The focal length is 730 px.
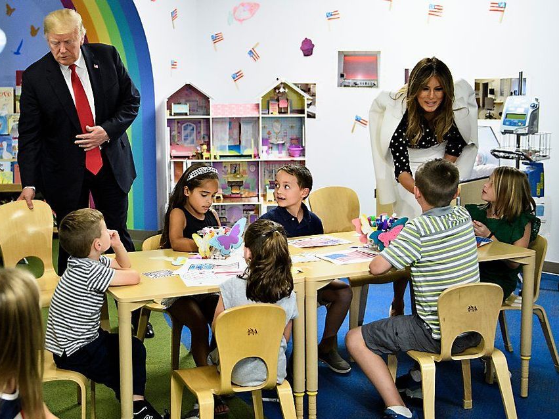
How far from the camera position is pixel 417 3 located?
589cm

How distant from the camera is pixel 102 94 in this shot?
3652 mm

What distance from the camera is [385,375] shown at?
2978 millimetres

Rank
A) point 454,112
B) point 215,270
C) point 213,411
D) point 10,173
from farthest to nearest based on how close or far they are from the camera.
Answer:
point 10,173 > point 454,112 > point 215,270 > point 213,411

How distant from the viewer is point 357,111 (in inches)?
248

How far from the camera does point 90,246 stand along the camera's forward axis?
269 cm

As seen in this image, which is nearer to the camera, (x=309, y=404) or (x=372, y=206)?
(x=309, y=404)

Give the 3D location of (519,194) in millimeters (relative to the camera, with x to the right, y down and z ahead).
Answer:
(1157, -75, 3562)

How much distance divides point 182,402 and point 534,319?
239 cm

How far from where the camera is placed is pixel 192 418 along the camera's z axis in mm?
2937

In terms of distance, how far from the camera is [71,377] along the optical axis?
264 centimetres

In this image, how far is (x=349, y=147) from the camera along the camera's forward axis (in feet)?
20.9

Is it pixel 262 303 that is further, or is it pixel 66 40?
pixel 66 40

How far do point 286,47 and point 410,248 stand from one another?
3.84 m

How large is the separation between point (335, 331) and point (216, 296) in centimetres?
67

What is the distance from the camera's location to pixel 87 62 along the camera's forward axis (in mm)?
3602

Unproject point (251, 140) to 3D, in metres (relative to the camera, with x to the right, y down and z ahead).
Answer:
(-0.24, -0.60, 6.31)

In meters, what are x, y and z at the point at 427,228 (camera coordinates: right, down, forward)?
(0.58, 0.07, 2.87)

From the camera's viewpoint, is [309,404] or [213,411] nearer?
[213,411]

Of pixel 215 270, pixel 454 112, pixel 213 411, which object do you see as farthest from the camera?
pixel 454 112

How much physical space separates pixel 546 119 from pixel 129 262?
3598 millimetres

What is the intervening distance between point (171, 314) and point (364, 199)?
338cm

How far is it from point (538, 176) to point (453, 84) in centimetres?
142
